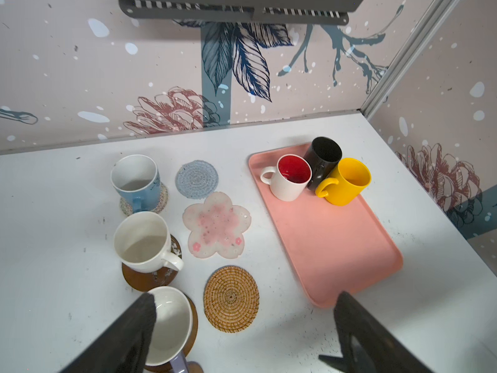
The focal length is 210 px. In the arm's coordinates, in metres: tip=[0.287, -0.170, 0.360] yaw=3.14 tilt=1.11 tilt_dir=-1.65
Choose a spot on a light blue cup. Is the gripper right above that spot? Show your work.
Light blue cup: pixel (136, 179)
Where the gripper would land: (211, 336)
Offset right in the picture ≈ -0.176 m
Offset up in the picture ≈ 0.250 m
Picture right, in the arm's axes = (cos(yaw), sin(yaw)) = (cos(3.14), sin(3.14)) = (-1.000, 0.002)
Picture up, in the arm's axes = (-sin(yaw), cos(yaw)) = (-0.002, -1.000)
Move = offset right * picture right + offset up * picture up = -0.176 * (-1.000, 0.002) + 0.250 * (-0.002, -1.000) = (0.175, -0.250) m
Goal = tip + move = (0.287, -0.170) + (0.175, -0.250) = (0.462, -0.420) m
Length of the move = sqrt(0.175^2 + (-0.250)^2) = 0.305 m
Lined up (within 0.02 m)? 0.305 >= 0.02, so no
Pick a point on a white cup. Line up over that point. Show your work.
White cup: pixel (142, 241)
Where the gripper would land: (211, 336)
Offset right in the picture ≈ -0.140 m
Offset up in the picture ≈ 0.137 m
Picture right, in the arm's axes = (cos(yaw), sin(yaw)) = (cos(3.14), sin(3.14)) = (-1.000, 0.002)
Picture up, in the arm's axes = (-sin(yaw), cos(yaw)) = (-0.002, -1.000)
Move = offset right * picture right + offset up * picture up = -0.140 * (-1.000, 0.002) + 0.137 * (-0.002, -1.000) = (0.140, -0.137) m
Goal = tip + move = (0.287, -0.170) + (0.140, -0.137) = (0.427, -0.307) m
Length of the move = sqrt(0.140^2 + (-0.137)^2) = 0.196 m
Lined up to begin with (within 0.02 m)? 0.196 >= 0.02, so no
